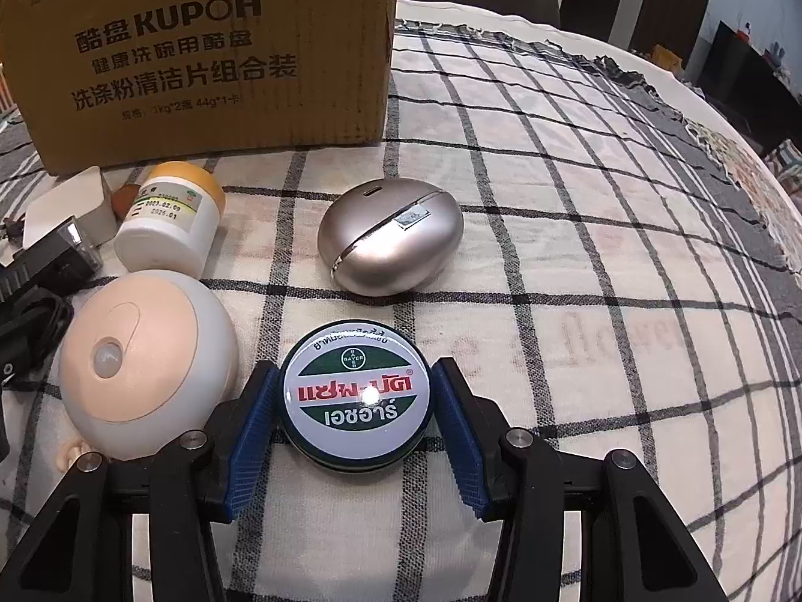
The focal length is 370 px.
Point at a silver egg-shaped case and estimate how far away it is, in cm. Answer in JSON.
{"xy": [391, 235], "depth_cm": 12.9}
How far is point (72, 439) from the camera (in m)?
0.101
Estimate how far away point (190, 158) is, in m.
0.200
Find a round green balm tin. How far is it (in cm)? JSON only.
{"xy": [356, 403], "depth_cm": 10.0}
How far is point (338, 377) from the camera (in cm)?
10.5
